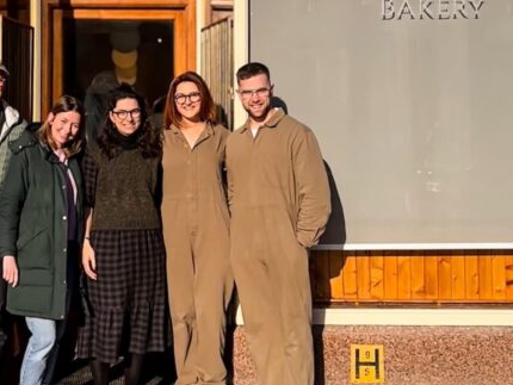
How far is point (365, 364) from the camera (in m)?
4.906
